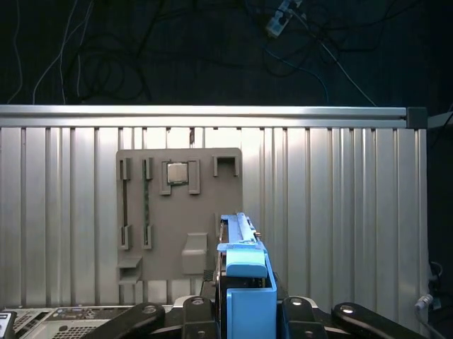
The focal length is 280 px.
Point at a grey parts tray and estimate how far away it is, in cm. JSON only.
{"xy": [175, 193], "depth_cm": 46.3}
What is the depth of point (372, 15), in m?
1.311
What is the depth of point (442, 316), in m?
1.283
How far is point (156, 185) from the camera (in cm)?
46.1
